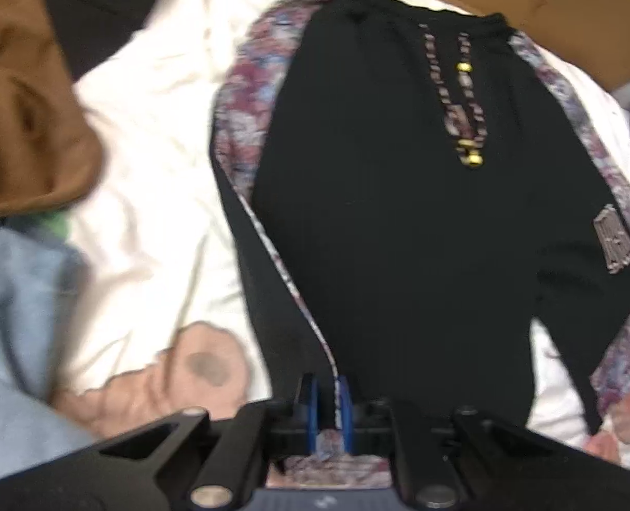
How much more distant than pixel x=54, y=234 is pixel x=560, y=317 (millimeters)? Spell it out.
sixty-six millimetres
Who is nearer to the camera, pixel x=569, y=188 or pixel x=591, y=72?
pixel x=569, y=188
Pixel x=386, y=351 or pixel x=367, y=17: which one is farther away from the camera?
pixel x=367, y=17
